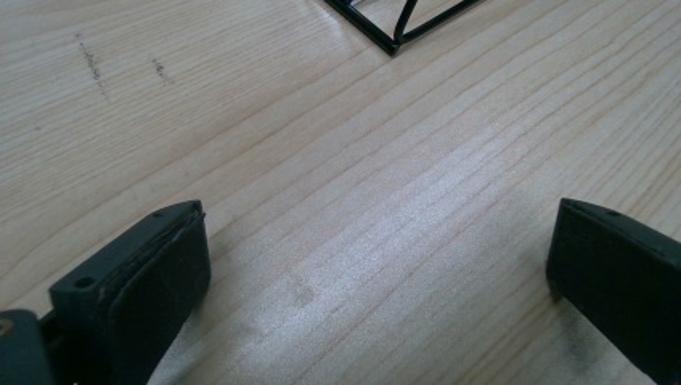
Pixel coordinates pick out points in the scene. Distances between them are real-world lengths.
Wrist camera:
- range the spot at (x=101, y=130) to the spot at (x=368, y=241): 101 mm
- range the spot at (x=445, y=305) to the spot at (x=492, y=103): 74 mm
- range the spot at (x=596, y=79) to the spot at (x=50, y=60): 209 mm
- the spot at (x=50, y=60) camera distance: 136 mm
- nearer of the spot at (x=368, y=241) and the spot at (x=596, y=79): the spot at (x=368, y=241)
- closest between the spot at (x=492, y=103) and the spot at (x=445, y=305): the spot at (x=445, y=305)
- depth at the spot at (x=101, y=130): 121 mm
